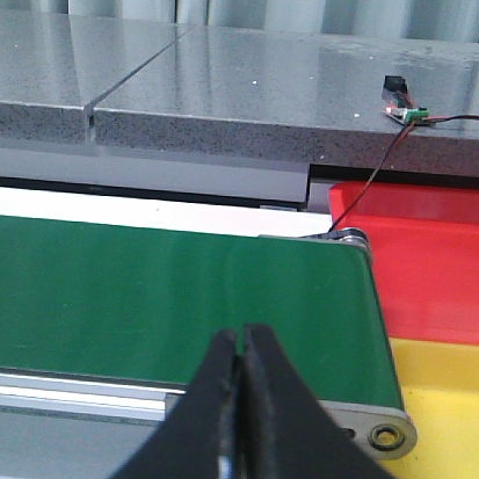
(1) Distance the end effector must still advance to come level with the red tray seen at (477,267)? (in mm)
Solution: 367 millimetres
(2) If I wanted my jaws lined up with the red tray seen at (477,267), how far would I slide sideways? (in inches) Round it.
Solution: Right 8 inches
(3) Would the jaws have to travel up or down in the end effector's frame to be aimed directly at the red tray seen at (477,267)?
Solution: Down
